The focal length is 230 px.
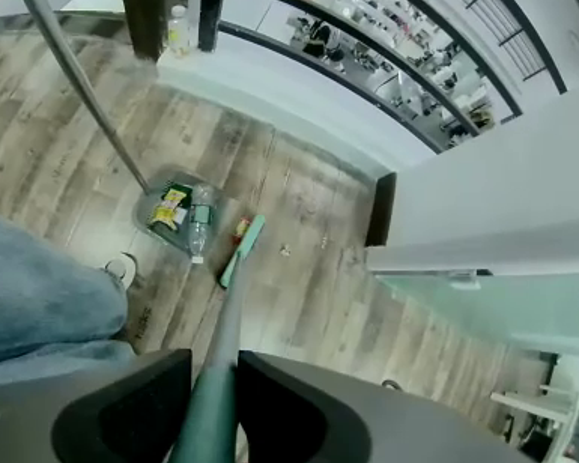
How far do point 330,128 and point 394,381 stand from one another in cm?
118.7

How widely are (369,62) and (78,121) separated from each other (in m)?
6.65

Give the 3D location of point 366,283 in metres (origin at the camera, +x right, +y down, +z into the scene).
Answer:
(0.334, 0.216, 0.993)

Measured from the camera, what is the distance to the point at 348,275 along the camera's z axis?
0.96 meters

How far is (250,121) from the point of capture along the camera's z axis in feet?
2.88

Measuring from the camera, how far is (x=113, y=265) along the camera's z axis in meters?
0.56

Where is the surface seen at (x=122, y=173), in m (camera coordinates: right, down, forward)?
(-0.563, -0.216, 0.637)

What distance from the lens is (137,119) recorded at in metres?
0.68

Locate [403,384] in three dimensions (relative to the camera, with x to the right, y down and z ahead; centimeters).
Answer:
(63.3, 75.2, 104.7)

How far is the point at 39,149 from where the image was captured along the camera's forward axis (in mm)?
498

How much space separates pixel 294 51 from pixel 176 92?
476 mm

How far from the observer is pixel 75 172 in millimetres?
560

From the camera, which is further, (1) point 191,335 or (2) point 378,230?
(2) point 378,230

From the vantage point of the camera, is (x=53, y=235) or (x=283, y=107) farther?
(x=283, y=107)

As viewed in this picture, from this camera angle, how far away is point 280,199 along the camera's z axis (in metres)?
0.87

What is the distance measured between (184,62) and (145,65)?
22.3cm

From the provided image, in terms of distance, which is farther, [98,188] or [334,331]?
[334,331]

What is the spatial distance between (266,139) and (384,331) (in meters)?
0.98

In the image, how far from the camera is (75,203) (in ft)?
1.80

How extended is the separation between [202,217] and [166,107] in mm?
483

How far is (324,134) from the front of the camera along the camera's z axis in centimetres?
92.0
